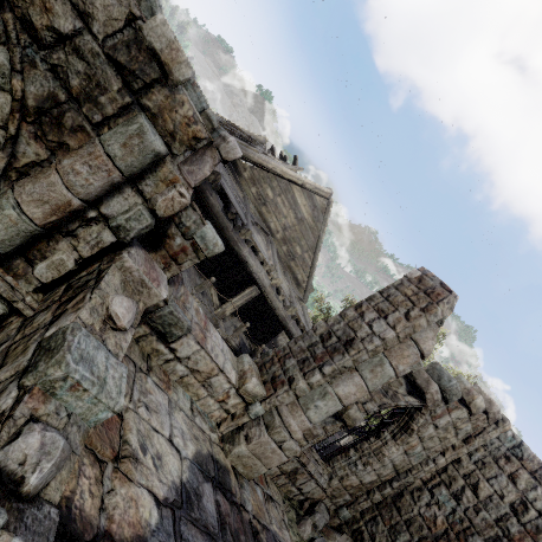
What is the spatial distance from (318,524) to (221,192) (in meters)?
10.5

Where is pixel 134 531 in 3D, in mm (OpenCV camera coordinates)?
(-1405, 2687, 3810)

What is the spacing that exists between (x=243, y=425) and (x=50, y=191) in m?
5.65

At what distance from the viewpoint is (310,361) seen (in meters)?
7.77

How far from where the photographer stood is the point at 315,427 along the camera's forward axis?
8.45 m

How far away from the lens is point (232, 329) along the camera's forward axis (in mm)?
14492

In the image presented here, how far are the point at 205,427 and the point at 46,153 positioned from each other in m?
5.35

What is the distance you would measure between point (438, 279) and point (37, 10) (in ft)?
25.0

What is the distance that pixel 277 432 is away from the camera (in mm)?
7121

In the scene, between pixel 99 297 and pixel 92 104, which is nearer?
pixel 92 104

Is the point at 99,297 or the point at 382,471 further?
the point at 382,471

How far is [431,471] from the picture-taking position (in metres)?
10.4

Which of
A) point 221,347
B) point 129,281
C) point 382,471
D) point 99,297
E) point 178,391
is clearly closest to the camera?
point 99,297

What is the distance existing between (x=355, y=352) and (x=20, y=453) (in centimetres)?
596

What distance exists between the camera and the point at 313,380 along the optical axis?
7.44 metres

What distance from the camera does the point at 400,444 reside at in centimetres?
978

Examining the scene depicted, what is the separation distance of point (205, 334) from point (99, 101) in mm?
4337

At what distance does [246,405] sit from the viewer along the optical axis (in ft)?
25.0

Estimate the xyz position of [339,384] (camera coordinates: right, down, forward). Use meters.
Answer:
(1.34, 2.24, 7.48)

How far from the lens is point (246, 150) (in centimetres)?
1349

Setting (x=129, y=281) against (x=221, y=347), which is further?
(x=221, y=347)

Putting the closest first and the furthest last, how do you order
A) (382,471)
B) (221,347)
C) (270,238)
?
(221,347) < (382,471) < (270,238)

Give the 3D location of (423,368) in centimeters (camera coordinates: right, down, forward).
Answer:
(386, 250, 970)
